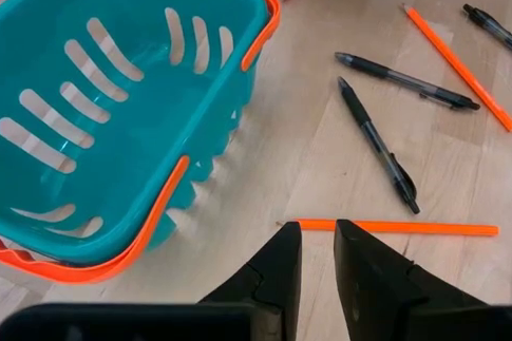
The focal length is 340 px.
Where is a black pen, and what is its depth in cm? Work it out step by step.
Pixel: (400, 180)
Edge pixels: (339, 77), (419, 211)
Span in the image = √((419 - 339)² + (211 - 77)²) = 156 px
True span ≈ 14.0 cm
Distance = focal length · true span / span in the image = 340 · 14.0 / 156 = 30.5 cm
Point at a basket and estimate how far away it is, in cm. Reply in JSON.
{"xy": [89, 121], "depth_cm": 29.8}
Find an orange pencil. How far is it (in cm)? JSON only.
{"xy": [504, 117], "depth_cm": 30.3}
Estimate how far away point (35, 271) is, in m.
0.176
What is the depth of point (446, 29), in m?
0.349
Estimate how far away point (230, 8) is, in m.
0.268
